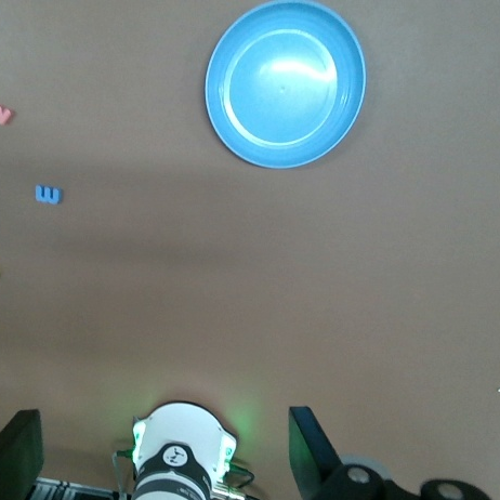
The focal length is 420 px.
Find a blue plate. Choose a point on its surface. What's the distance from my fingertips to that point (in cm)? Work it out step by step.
Where the fingertips would meet: pixel (166, 413), depth ≈ 16.4 cm
Blue plate: pixel (286, 67), depth ≈ 52.8 cm
Ahead = object depth − fingertip depth = 52.8 − 16.4 = 36.4 cm
Right of the fingertips ≈ 12.8 cm
Down from the fingertips ≈ -30.5 cm
Distance = √(ahead² + right² + down²) = √(36.4² + 12.8² + (-30.5)²) = 49.2 cm
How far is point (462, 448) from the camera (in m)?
0.699
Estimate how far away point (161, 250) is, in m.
0.646
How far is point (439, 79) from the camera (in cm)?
51.2
